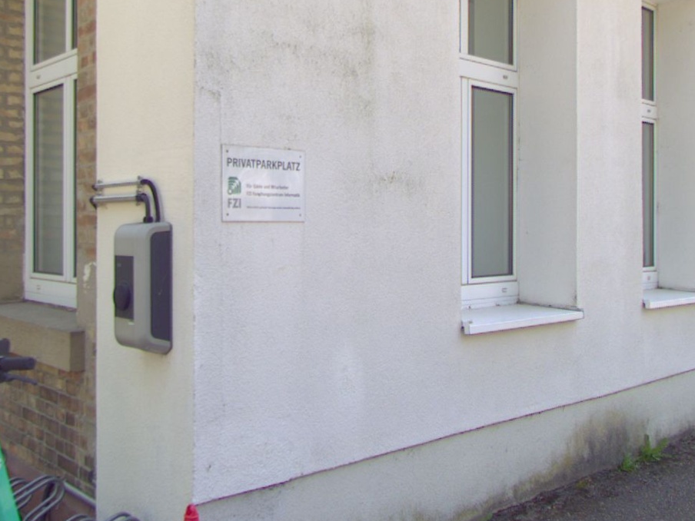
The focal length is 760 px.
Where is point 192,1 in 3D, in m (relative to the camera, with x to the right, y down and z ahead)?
(-0.58, -0.93, 2.78)

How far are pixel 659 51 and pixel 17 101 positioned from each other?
4.94m

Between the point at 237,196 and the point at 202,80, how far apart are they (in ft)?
1.46

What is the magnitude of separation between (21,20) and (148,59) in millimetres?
2365

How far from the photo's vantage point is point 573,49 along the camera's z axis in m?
4.69

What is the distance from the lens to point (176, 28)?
2838 mm

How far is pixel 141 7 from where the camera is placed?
3.01m

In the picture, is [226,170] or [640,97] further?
[640,97]

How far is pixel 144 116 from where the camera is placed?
3.02m

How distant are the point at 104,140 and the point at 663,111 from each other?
4.81 meters

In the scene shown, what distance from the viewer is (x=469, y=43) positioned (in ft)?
15.1

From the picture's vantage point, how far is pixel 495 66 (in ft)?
15.6

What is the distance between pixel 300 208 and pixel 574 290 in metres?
2.28

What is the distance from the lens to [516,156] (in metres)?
4.96

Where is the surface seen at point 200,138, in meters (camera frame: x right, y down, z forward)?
(-0.54, -0.43, 2.76)

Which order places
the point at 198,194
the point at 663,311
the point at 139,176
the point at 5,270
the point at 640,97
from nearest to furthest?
the point at 198,194
the point at 139,176
the point at 5,270
the point at 663,311
the point at 640,97

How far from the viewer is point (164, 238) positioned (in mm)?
2823

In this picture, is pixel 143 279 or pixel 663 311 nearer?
pixel 143 279

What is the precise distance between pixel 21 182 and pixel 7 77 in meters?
0.65

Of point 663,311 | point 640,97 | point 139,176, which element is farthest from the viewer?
point 640,97

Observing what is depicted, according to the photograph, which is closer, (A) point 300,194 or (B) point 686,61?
(A) point 300,194

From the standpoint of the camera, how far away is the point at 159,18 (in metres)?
2.92

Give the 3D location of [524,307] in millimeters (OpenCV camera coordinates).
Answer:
(1064, 273, 4780)
